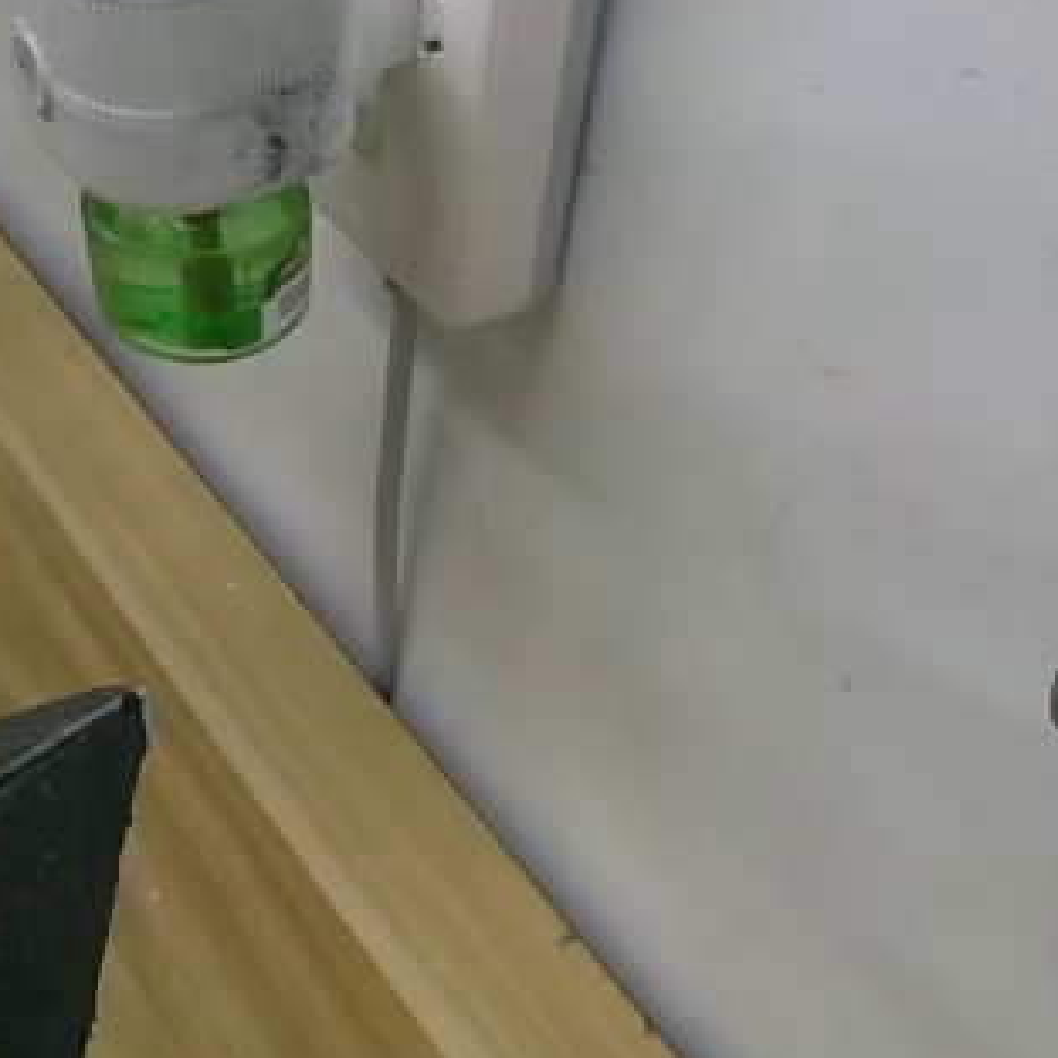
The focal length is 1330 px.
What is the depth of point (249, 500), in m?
0.473
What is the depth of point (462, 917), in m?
0.363
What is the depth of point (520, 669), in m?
0.383
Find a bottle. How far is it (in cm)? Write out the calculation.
Location: (208, 286)
Endpoints: (96, 280), (309, 270)
Apparent size = √((309 - 96)² + (280 - 270)²) = 213 px
True size ≈ 4.1 cm
Distance from the camera = focal length · true size / apparent size = 1330 · 4.1 / 213 = 25.6 cm
